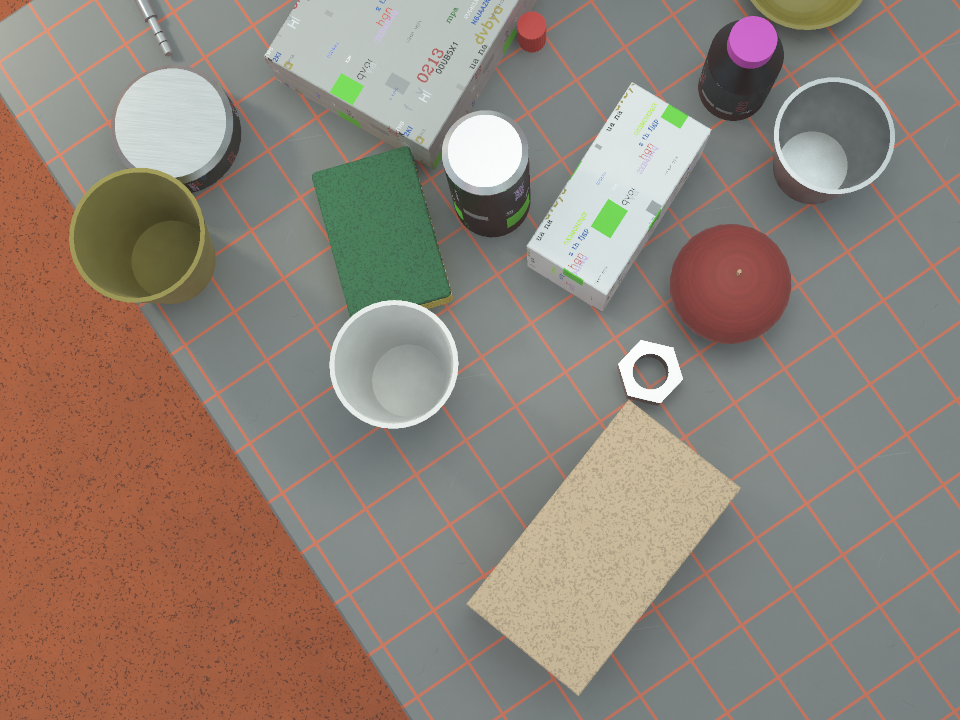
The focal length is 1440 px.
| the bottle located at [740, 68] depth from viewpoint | 924 mm |
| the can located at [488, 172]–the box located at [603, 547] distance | 240 mm |
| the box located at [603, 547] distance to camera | 890 mm |
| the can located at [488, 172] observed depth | 872 mm |
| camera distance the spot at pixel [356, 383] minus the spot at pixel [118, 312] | -693 mm |
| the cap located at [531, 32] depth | 992 mm |
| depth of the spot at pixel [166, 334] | 1006 mm |
